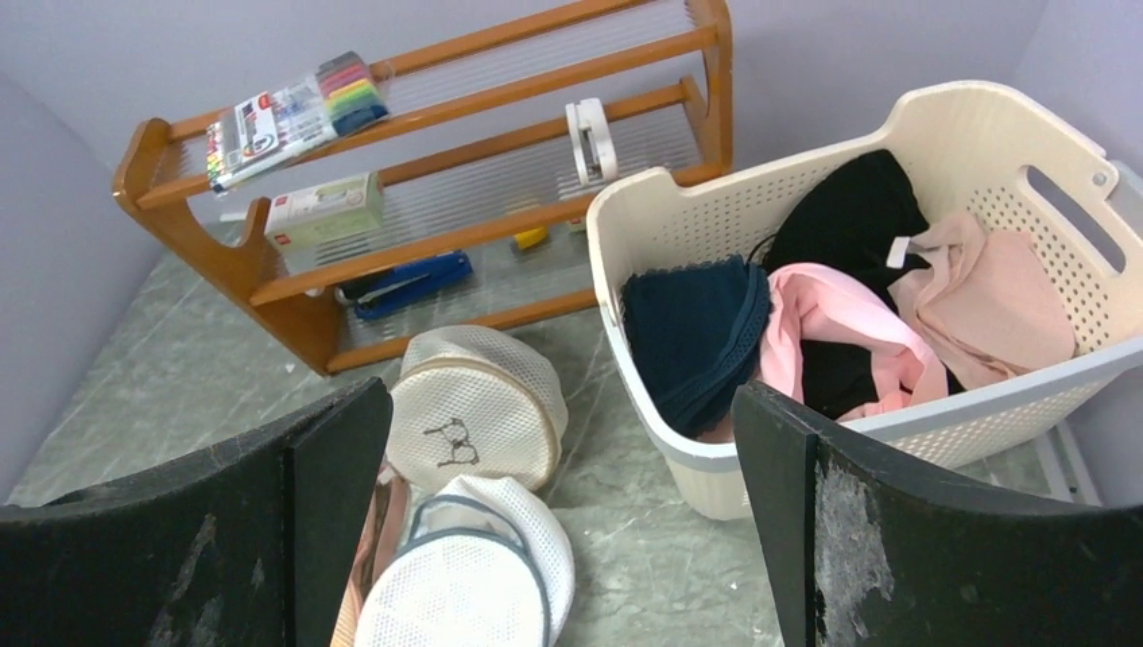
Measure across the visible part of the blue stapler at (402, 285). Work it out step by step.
Real size: about 15.0 cm
Endpoints: (353, 305), (469, 260)
Apparent size = sqrt((469 - 353)^2 + (305 - 260)^2) = 124 px
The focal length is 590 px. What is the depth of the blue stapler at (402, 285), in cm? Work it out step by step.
Depth = focal length * real size / apparent size = 590 * 15.0 / 124 = 71.4 cm
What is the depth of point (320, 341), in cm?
68.1
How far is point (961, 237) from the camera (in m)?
0.535
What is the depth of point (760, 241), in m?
0.585
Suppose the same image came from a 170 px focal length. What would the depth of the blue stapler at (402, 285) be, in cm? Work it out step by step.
Depth = focal length * real size / apparent size = 170 * 15.0 / 124 = 20.6 cm
